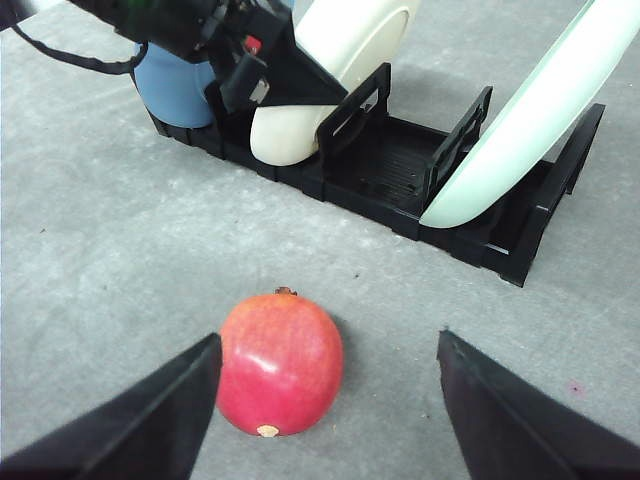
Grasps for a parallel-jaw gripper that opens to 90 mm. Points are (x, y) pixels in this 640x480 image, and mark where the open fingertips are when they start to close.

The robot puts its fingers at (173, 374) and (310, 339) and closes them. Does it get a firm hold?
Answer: No

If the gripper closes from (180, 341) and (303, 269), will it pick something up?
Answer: No

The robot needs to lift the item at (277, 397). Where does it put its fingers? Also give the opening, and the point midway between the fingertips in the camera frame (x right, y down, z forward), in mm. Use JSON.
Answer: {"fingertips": [[218, 369], [359, 359]], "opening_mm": 83, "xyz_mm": [-24, 73, 263]}

